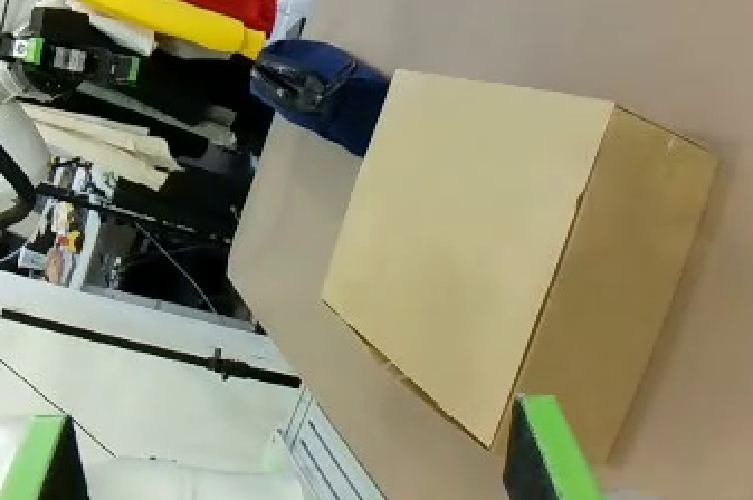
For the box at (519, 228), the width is 180 millimetres.
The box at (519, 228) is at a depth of 408 millimetres.
